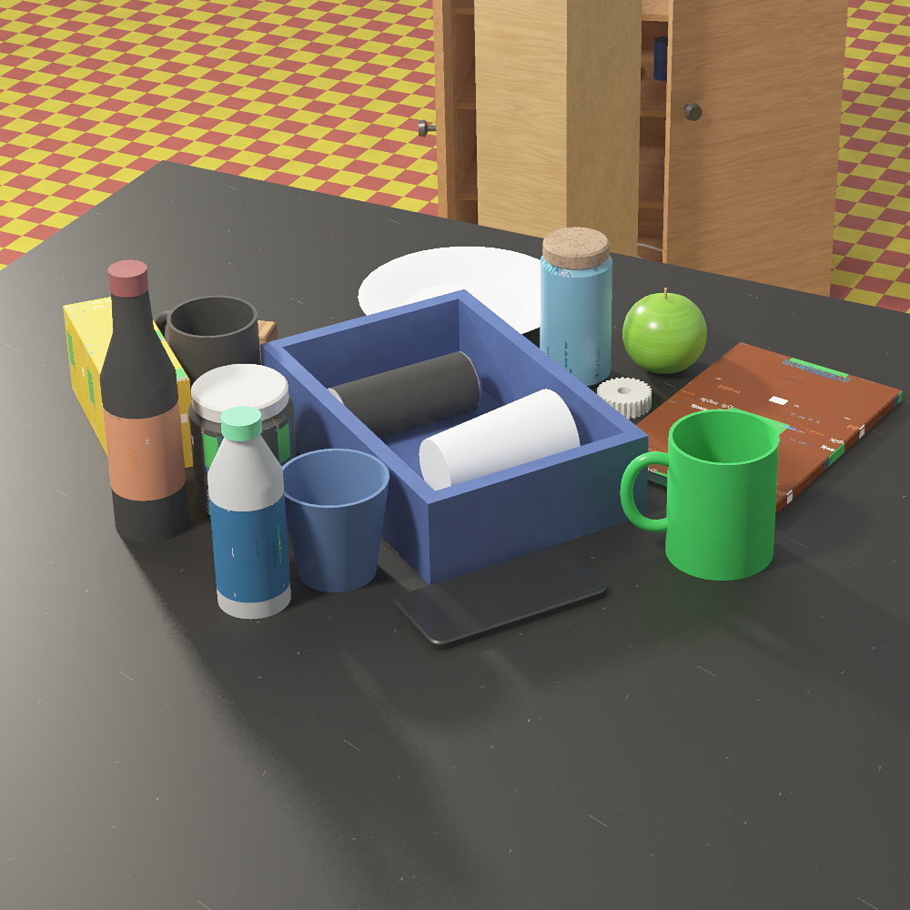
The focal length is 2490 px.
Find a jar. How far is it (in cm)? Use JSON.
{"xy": [577, 302], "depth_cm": 215.2}
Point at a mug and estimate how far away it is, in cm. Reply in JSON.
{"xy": [714, 493], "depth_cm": 189.9}
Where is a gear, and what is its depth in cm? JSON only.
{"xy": [627, 396], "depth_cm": 215.9}
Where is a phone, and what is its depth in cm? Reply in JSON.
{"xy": [500, 597], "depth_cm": 191.0}
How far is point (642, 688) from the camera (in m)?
1.819
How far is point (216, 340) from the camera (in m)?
2.092
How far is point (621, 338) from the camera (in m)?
2.282
